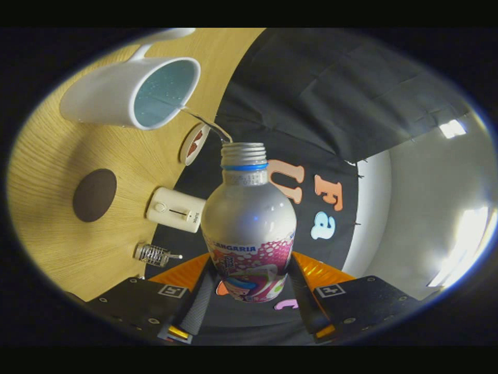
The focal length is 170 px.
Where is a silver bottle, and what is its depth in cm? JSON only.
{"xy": [249, 216], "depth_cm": 9.4}
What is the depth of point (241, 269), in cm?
10.6
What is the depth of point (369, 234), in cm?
127.8
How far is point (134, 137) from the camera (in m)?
0.238
